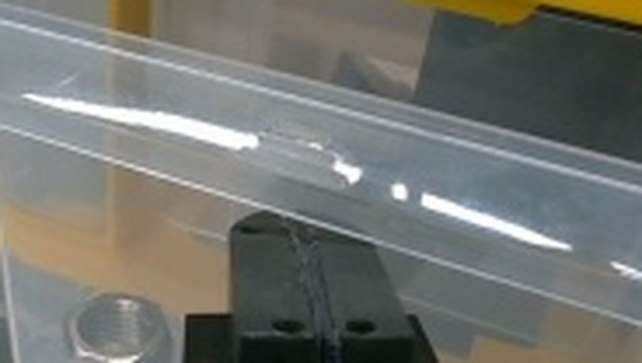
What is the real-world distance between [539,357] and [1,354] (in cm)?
19.6

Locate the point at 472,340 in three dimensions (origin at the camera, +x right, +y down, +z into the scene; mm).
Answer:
(22, 23, 113)

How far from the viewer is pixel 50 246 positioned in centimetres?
13.0

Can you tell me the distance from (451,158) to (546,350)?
0.04 metres

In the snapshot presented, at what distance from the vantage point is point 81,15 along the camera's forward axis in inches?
5.93

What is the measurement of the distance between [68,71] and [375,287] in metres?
0.04

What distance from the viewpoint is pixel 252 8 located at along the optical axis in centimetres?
15.6

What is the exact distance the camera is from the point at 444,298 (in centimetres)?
11.2

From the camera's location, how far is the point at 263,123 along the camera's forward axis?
84 mm

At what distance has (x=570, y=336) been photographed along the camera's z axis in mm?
102

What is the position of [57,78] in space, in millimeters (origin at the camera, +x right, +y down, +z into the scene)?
(-32, -12, 89)

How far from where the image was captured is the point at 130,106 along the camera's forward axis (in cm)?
8.8

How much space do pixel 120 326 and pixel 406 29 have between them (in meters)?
0.08

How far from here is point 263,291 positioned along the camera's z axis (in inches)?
3.39

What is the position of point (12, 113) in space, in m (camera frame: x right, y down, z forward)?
(-0.039, -0.009, 0.092)

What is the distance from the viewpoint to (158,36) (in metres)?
0.16

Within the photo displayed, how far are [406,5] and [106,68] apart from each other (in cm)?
7.5
